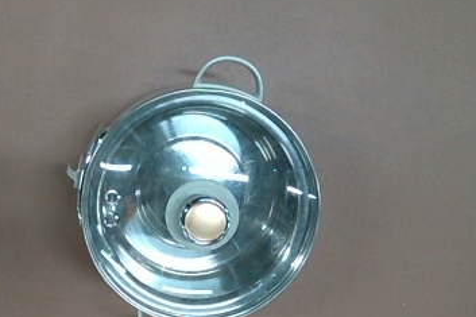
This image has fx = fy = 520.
Measure the width of the steel pot at 197,186 from the image. Tell me briefly.
Looks like 24.5 cm.
